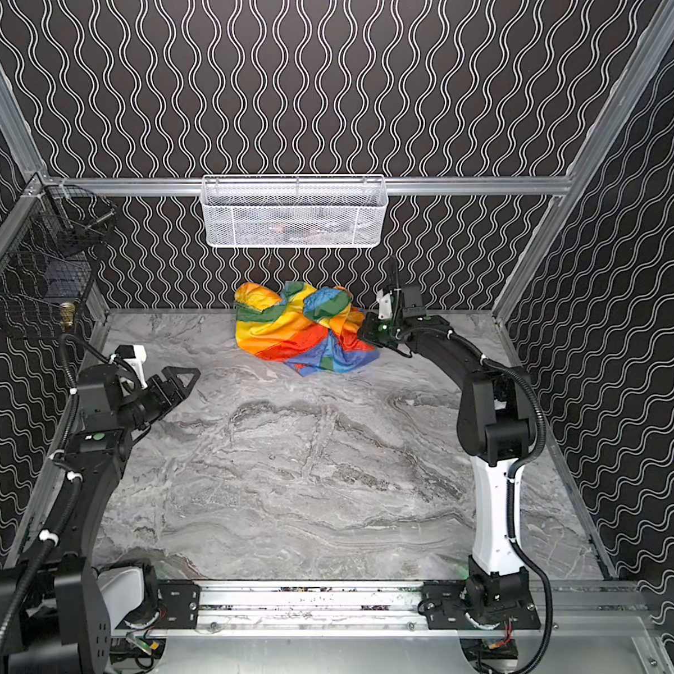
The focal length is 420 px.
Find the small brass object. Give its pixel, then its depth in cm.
(67, 308), 82.5 cm
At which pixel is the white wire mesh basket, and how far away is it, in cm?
(291, 213), 61.6 cm
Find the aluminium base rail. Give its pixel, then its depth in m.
(245, 609), 0.768 m
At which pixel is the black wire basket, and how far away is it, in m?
(36, 287), 0.945 m
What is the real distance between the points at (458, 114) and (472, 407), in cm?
62.2
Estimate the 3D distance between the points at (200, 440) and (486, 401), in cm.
61.9
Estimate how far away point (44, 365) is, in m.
0.98
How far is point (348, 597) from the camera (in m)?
0.78
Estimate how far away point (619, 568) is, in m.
0.83
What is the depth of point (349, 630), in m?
0.74
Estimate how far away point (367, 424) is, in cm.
99.5
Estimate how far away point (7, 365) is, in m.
0.85
